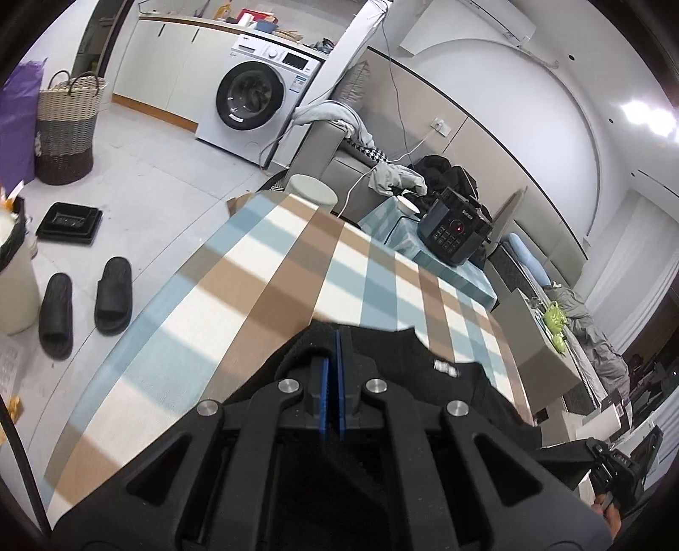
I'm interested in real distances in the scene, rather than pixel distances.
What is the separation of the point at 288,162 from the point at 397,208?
0.955 metres

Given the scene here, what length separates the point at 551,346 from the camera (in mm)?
674

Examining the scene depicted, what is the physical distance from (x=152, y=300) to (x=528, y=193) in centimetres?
336.7

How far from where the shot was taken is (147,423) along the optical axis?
0.478 ft

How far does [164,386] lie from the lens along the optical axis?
0.589 ft

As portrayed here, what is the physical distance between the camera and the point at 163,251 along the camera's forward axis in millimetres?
898

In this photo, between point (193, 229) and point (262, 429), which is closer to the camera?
point (262, 429)

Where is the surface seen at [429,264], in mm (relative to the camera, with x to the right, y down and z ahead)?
(416, -15, 1074)

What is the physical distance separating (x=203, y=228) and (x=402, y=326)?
1.047m

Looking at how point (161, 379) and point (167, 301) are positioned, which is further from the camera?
point (167, 301)

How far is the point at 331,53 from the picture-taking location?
4.615 ft

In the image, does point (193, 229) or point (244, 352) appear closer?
point (244, 352)

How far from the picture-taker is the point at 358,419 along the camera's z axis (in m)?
0.069

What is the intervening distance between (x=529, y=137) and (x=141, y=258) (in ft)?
11.442

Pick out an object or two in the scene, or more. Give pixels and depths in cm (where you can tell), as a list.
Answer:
- small garment [450, 381]
- checked tablecloth [263, 271]: 35.4 cm
- cooker [454, 231]: 101.6 cm

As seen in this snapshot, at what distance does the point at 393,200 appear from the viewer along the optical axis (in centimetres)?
147.3

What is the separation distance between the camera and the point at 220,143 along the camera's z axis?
1.786 meters

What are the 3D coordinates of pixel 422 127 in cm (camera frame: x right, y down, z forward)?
(86.7, -135.9, 217.1)
